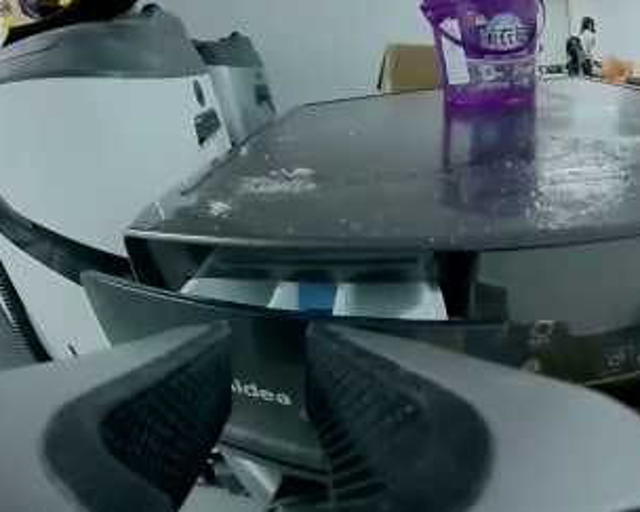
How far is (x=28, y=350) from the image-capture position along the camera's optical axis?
0.450m

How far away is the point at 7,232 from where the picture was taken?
1.108 ft

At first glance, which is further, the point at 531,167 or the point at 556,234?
the point at 531,167

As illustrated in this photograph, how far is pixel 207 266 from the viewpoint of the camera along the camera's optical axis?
18.9cm

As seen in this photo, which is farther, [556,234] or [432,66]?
[432,66]

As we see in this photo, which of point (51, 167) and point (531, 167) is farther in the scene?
point (51, 167)

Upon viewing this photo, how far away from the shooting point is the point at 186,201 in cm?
21.5

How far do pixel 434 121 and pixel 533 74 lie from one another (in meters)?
0.178

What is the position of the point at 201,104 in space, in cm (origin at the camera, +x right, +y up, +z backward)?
(-22.1, 28.0, -51.8)

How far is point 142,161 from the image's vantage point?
38.3 cm

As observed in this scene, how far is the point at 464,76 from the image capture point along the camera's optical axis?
1.196 feet

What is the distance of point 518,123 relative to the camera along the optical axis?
275 millimetres

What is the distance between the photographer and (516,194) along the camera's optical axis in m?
0.160

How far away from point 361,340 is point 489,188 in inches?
4.86

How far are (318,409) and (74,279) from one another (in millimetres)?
444

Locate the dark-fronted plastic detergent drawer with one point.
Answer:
(321, 298)

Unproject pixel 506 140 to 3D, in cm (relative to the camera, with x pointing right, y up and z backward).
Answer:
(15.9, 8.8, -24.0)

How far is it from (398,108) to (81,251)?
0.509 metres

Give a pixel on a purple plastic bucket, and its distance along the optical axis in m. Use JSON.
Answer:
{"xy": [481, 34], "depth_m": 0.315}
